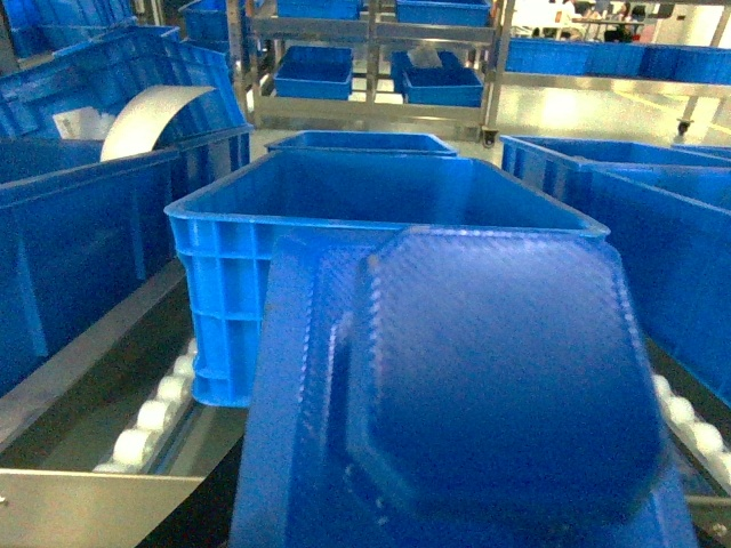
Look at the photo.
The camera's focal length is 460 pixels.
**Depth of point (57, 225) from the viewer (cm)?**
Approximately 41.9 cm.

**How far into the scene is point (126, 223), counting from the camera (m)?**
Approximately 0.551 m.

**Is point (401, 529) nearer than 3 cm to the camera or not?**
No.

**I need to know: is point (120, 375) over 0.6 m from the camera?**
No.

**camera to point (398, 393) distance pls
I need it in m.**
Approximately 0.062 m.

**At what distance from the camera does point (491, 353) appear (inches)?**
Approximately 2.7 in.

